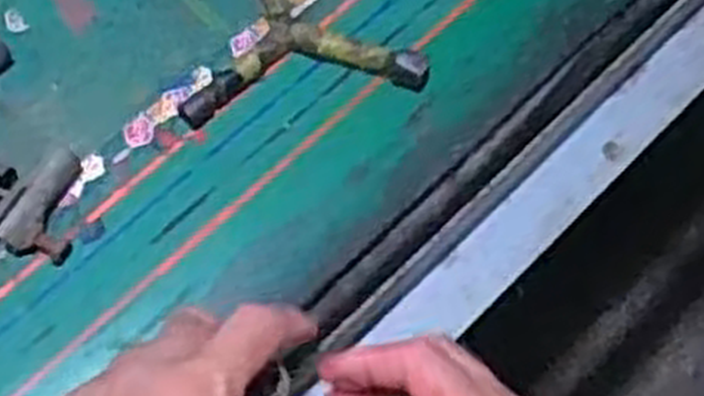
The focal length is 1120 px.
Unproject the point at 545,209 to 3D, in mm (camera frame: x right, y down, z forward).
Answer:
(99, 6, 587)

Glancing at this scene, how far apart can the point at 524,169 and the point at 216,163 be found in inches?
6.49

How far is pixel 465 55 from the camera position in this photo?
620mm

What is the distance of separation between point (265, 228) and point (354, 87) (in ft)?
0.305

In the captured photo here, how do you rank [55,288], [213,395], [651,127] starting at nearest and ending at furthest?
[213,395] → [55,288] → [651,127]

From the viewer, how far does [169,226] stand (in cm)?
56.8

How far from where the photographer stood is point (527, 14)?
639mm

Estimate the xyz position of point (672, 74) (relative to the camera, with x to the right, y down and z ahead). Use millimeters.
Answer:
(175, -68, 626)

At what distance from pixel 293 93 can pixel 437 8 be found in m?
0.100

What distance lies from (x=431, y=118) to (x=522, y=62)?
6.6 cm

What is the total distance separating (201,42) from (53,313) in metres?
0.170

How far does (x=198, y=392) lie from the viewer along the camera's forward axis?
0.425 metres

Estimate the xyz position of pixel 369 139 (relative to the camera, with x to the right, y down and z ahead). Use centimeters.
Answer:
(0.9, -3.1, 59.3)

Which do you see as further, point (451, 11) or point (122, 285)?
point (451, 11)

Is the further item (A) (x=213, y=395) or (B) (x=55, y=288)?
(B) (x=55, y=288)

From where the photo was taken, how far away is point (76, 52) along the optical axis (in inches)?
23.71

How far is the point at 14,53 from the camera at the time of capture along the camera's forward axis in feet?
1.949

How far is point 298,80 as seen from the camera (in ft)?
1.966

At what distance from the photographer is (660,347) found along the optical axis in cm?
144.1

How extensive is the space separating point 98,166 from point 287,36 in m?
0.122

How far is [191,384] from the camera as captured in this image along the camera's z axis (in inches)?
16.81

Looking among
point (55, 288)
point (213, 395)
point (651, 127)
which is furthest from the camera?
point (651, 127)

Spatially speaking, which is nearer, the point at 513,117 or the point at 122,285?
the point at 122,285
